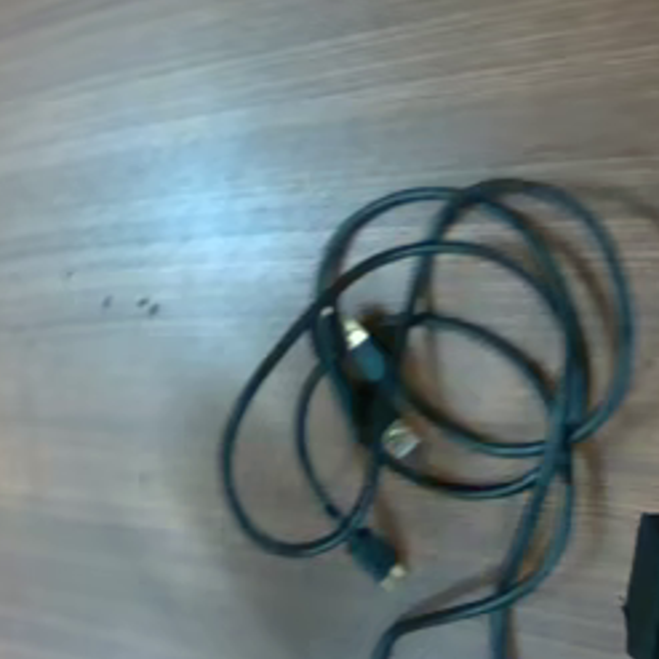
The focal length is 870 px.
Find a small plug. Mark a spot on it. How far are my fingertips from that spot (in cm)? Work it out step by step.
Where the fingertips would meet: at (299, 556), depth ≈ 9.5 cm
Small plug: at (372, 550), depth ≈ 39.0 cm
Forward = object depth - fingertip depth = 39.0 - 9.5 = 29.5 cm
Right of the fingertips ≈ 3.2 cm
Down from the fingertips ≈ 10.6 cm
Distance = √(forward² + right² + down²) = √(29.5² + 3.2² + 10.6²) = 31.5 cm
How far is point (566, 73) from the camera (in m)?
0.355
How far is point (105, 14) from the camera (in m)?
0.491
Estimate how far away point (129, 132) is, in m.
0.478
